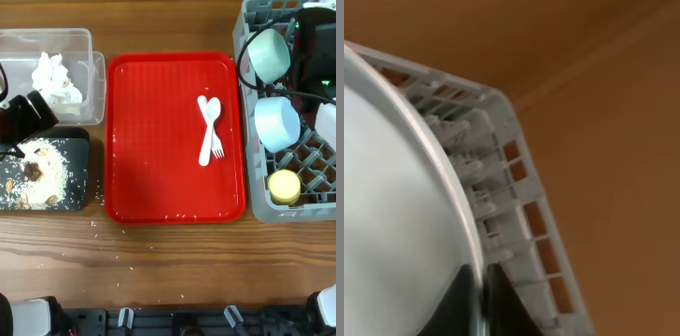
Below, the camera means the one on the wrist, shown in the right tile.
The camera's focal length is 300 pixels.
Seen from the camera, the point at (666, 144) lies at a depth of 45.5 cm.
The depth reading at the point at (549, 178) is 54.1 cm.
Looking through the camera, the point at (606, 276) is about 46.8 cm away.
